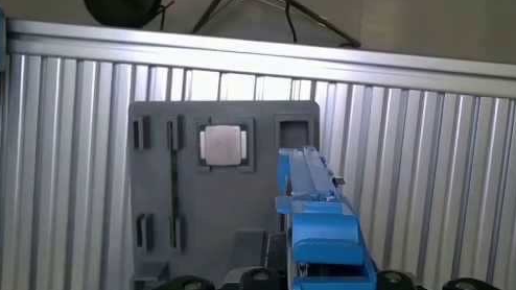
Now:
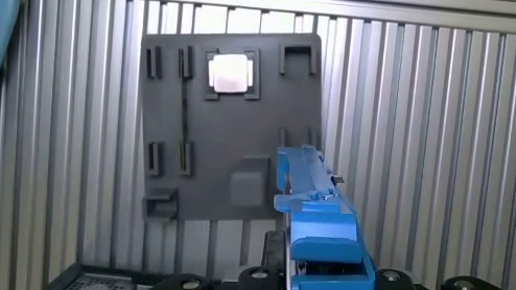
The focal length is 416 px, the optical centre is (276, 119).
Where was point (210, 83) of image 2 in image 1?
[201, 156]
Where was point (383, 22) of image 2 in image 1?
[386, 88]
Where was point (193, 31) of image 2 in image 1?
[184, 98]
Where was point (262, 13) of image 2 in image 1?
[257, 77]
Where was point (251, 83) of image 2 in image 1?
[244, 156]
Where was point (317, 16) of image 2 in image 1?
[315, 81]
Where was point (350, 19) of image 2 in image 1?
[350, 84]
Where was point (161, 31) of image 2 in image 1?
[149, 98]
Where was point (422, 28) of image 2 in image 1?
[427, 94]
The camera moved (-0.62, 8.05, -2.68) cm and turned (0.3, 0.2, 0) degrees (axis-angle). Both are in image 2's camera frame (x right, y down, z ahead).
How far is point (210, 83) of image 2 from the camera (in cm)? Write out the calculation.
In image 1: (201, 156)
Lens distortion: small
Corrected for the turn = (201, 156) rotated by (-0.3, -0.2, 0) degrees = (199, 158)
Shift in y = 158 − 83 = 75 px
Pixels from centre = 158 − 119 = 39 px
Depth = (focal length × move down − pixels from centre × move ahead) / shift = (416 × 8.05 − 39 × (-2.68)) / 75 = (3348.8 − (-104.52)) / 75 = 3453.32 / 75 = 46.0 cm
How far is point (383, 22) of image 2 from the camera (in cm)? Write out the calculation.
In image 1: (386, 88)
Lens distortion: small
Corrected for the turn = (386, 88) rotated by (-0.3, -0.2, 0) degrees = (384, 90)
Shift in y = 90 − 22 = 68 px
Pixels from centre = 90 − 119 = -29 px
Depth = (focal length × move down − pixels from centre × move ahead) / shift = (416 × 8.05 − (-29) × (-2.68)) / 68 = (3348.8 − 77.72) / 68 = 3271.08 / 68 = 48.1 cm
